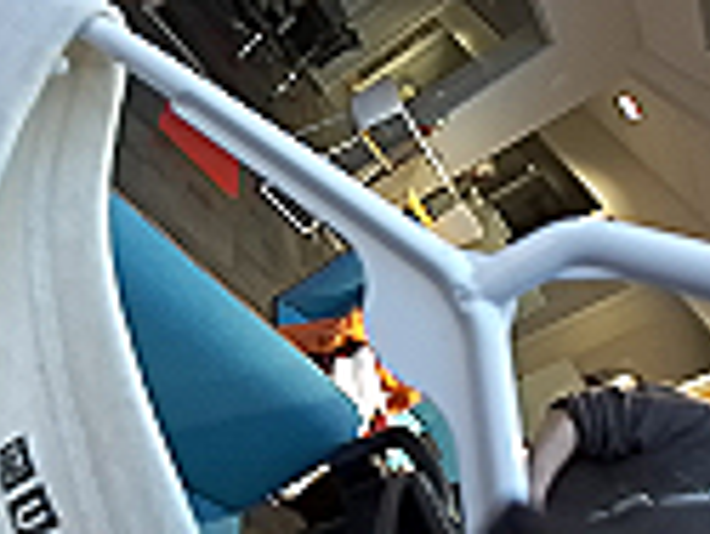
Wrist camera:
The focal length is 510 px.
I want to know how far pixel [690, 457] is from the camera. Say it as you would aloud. eighty-eight centimetres
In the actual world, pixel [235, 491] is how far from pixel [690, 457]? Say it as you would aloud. eighty-four centimetres
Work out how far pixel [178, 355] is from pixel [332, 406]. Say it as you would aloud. thirty-three centimetres
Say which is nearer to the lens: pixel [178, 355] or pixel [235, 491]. pixel [178, 355]
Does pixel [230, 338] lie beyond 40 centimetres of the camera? yes
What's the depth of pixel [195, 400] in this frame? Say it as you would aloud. eighty-four centimetres
